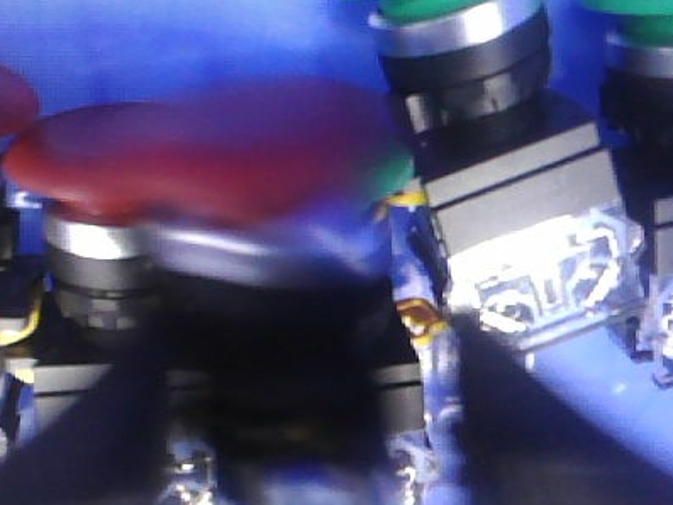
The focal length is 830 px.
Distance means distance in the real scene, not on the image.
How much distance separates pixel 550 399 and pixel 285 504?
37mm

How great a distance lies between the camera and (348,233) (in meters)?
0.11

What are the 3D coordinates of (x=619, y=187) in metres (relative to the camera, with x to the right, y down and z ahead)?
(0.053, -0.012, 0.158)

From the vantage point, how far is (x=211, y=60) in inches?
6.10

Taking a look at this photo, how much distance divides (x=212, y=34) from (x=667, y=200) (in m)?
0.09

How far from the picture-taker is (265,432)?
0.353 ft

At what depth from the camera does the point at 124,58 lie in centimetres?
15.2

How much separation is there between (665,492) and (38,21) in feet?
0.42

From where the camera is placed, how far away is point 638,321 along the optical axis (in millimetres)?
166

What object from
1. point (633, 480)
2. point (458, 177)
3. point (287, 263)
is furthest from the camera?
point (458, 177)

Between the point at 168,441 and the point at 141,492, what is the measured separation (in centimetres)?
1.4

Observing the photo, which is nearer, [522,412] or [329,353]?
[522,412]

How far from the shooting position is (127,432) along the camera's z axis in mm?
92

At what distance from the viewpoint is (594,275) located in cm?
15.6

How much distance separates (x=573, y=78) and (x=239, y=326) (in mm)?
94

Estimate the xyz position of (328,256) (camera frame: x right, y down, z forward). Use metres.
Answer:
(-0.001, 0.001, 0.112)

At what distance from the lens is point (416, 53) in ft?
0.45

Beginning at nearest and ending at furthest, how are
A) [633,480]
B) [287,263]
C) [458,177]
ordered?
[633,480] → [287,263] → [458,177]

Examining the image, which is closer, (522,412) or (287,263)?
(522,412)

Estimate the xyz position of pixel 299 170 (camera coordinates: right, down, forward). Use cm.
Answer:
(-0.5, -1.1, 11.5)

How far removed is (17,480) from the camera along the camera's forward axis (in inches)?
2.92

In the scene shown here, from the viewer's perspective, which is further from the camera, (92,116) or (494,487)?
(92,116)

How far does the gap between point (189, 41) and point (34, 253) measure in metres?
0.05
